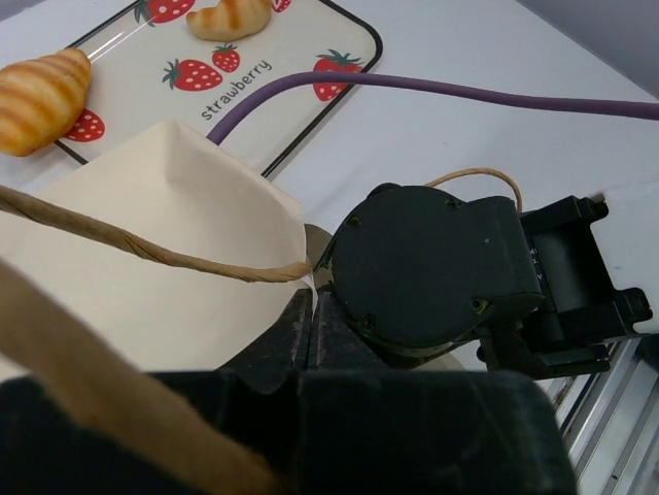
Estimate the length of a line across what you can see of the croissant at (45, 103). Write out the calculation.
True size: about 8.4 cm
Endpoints: (45, 56), (45, 144)
Size in pixels = 144 - 56 = 88 px
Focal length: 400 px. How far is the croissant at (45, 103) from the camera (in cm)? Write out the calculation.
Distance = focal length * true size / size in pixels = 400 * 8.4 / 88 = 38.2 cm
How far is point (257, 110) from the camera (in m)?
0.444
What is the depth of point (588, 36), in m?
0.584
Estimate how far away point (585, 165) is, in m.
0.481
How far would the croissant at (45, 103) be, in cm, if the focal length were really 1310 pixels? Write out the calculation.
Distance = focal length * true size / size in pixels = 1310 * 8.4 / 88 = 125.0 cm
